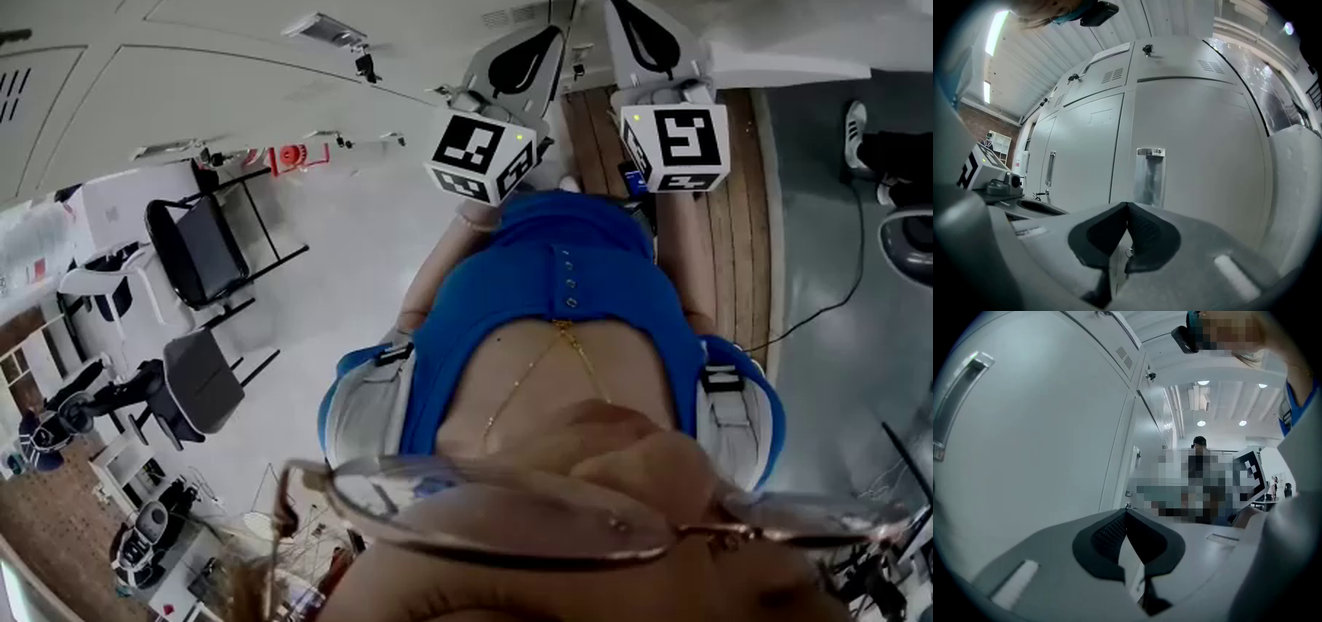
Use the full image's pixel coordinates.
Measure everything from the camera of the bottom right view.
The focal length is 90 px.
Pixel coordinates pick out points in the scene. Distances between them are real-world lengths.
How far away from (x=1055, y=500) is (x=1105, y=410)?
15.2 cm

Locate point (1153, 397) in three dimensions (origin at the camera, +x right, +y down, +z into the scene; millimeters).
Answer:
(115, -302, 341)

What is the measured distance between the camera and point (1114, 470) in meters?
0.168

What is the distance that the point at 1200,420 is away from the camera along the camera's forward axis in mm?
4384

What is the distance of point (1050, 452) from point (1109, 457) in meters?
0.089

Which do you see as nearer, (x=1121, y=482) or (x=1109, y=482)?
(x=1109, y=482)

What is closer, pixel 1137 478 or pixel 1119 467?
pixel 1119 467

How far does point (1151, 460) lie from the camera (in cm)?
32.1

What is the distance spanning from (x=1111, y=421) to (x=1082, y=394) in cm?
6.5

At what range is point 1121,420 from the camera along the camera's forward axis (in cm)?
17.8

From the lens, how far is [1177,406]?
12.677 ft

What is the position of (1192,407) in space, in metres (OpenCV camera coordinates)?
(3.493, -3.131, 3.901)

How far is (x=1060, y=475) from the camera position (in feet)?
0.301

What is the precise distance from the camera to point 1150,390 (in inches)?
11.99

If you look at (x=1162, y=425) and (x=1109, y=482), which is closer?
(x=1109, y=482)

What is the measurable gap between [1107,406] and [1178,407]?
5.444 m

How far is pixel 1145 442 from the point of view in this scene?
0.889 feet
